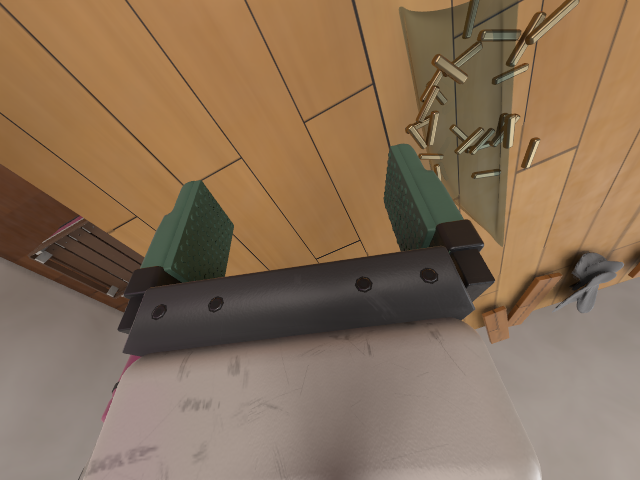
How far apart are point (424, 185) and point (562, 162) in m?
0.457

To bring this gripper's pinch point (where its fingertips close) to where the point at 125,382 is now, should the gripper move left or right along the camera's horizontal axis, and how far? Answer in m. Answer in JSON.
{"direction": "left", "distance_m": 0.038}

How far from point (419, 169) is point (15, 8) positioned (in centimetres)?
34.9

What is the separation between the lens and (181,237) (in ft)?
0.312

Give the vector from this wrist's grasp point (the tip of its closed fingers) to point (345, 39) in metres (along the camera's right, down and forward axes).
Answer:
(0.037, -0.175, 0.103)

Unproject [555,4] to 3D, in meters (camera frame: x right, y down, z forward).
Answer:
(0.243, -0.243, 0.236)

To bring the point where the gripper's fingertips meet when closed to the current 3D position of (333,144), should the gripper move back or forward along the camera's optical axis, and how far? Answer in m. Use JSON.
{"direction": "forward", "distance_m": 0.170}

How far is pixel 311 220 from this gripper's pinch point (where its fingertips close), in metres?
0.246

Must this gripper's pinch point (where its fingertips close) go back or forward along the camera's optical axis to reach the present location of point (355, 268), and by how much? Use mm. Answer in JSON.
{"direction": "back", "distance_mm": 61}

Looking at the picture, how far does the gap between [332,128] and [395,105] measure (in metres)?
0.080

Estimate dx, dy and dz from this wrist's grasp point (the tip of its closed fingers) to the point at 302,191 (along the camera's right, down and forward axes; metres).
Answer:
(-0.015, -0.044, 0.209)

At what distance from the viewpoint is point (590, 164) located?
378 millimetres

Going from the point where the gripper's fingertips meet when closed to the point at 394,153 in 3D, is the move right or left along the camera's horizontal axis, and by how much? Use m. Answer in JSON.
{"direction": "right", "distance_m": 0.045}

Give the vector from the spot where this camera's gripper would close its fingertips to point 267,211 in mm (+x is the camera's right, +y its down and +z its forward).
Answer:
(-70, -16, 223)

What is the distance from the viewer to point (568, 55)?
0.880ft

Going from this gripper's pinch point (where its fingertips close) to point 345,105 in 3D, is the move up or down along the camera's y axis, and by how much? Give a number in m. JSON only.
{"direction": "up", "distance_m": 0.132}

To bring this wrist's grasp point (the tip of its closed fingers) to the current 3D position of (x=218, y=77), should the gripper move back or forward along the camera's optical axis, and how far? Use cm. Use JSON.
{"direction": "forward", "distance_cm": 10.9}

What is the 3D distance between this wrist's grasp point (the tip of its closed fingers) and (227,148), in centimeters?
20.6

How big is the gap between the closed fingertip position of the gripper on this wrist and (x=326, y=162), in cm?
20.2

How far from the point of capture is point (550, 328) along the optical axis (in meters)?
1.887
